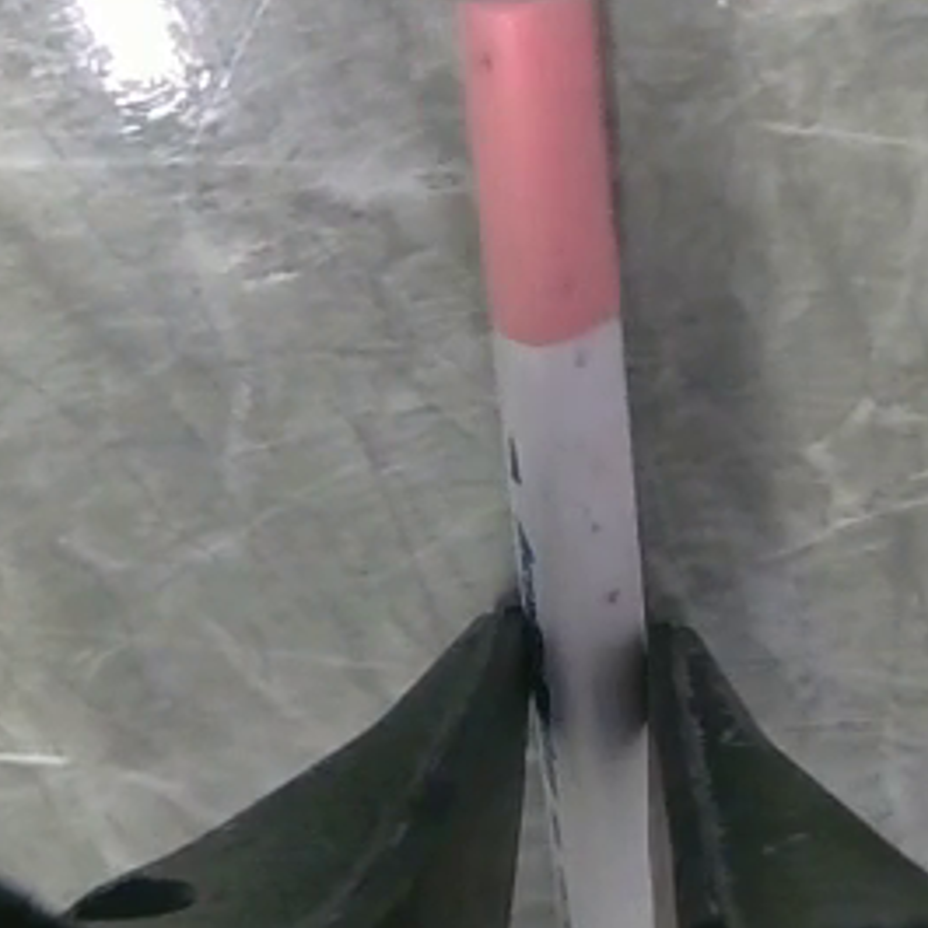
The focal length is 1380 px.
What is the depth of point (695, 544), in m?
0.148
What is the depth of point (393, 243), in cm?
13.3
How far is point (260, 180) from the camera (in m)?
0.130
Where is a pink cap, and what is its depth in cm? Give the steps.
Location: (534, 40)
Edges: (479, 173), (608, 162)
Size in the image = sqrt((608 - 479)^2 + (173 - 162)^2) = 129 px
True size: about 1.2 cm
Depth = focal length * true size / size in the image = 1380 * 1.2 / 129 = 12.8 cm
